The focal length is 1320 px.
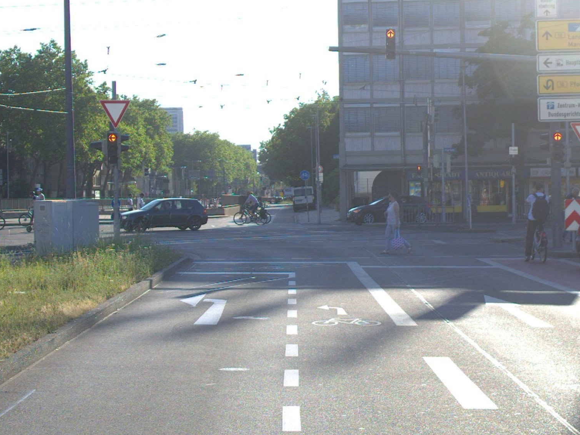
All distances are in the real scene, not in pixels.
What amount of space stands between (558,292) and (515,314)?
404 centimetres

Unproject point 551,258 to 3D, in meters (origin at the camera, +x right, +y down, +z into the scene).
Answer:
(6.03, 0.95, 30.43)

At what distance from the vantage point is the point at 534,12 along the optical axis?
76.7 m

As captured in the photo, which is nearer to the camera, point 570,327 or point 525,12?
point 570,327

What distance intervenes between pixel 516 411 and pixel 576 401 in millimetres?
804

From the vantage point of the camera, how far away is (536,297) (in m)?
19.7

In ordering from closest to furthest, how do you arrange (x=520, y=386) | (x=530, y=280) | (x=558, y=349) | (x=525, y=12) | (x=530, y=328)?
(x=520, y=386)
(x=558, y=349)
(x=530, y=328)
(x=530, y=280)
(x=525, y=12)

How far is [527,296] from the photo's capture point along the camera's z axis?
1973 cm

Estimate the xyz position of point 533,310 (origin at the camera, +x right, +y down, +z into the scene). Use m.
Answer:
(3.22, 1.22, 17.43)

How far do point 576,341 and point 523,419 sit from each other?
5.31 m

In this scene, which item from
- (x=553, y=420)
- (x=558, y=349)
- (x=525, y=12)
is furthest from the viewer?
(x=525, y=12)

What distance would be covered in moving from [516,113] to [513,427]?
64959mm

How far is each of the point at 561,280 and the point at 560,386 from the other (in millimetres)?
13687

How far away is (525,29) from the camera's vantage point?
7685cm

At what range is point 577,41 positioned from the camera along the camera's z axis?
35740 mm

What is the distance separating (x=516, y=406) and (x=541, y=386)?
1142 mm

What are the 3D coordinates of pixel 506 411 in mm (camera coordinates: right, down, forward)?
(1539, 1367, 9362)

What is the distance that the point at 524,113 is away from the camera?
2849 inches

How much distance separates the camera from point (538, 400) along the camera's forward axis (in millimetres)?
10031

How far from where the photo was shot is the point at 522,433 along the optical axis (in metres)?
8.43

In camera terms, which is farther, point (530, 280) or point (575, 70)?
point (575, 70)

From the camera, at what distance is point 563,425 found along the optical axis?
28.8 feet
